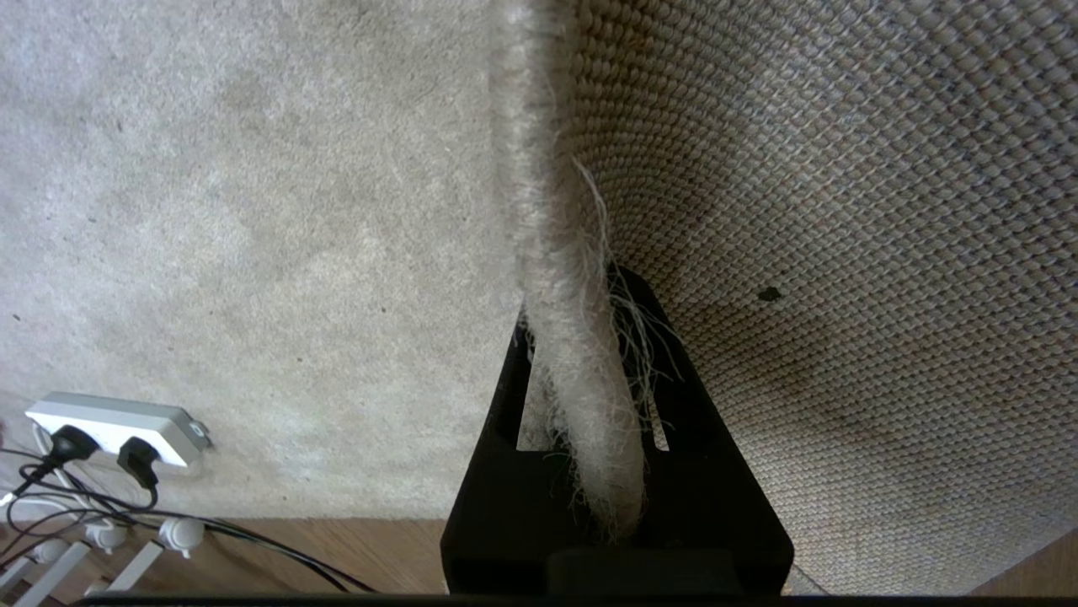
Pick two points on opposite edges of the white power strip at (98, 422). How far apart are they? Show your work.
True size: about 20.5 cm
Edges: (27, 410), (212, 443)
Size in the image = sqrt((212 - 27)^2 + (443 - 410)^2) = 188 px
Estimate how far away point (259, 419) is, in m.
0.505
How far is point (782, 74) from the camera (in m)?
0.163
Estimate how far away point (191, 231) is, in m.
0.359
